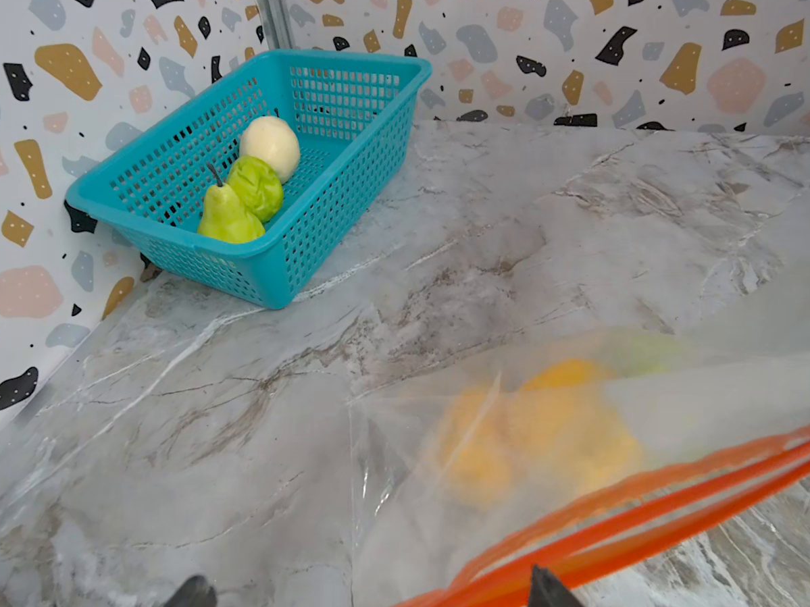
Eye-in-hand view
Operator: What's the approach distance from the fingertips to the bag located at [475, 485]?
A. 105 mm
B. 182 mm
Robot: B
Operator: Which side of the fingers is the bag on, and how far over?
A. left: 75 mm
B. right: 75 mm
Robot: B
